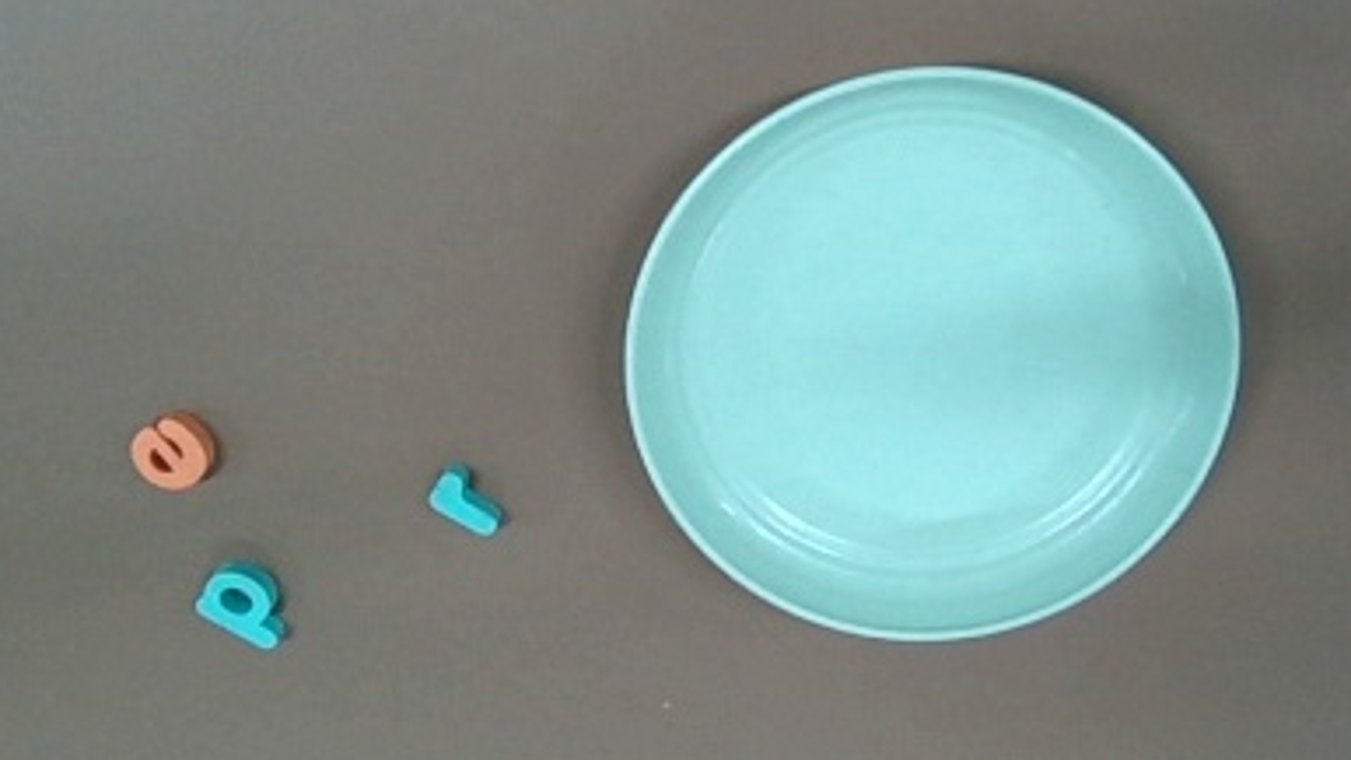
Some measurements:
Q: Edge to edge, how wide is the round pale mint-green plate at (936, 323)? A rough figure will do.
A: 197 mm.
